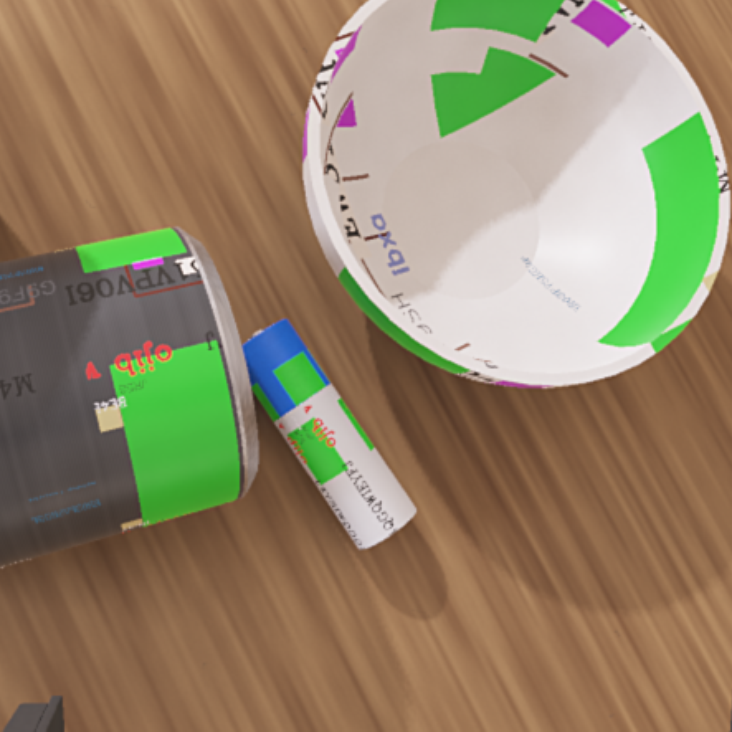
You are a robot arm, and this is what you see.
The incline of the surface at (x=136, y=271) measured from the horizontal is 33 deg.
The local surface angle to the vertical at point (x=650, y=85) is 11 deg.
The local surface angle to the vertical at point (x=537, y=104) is 49 deg.
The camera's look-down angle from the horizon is 70 deg.
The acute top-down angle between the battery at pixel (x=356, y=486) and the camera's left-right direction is 54 deg.
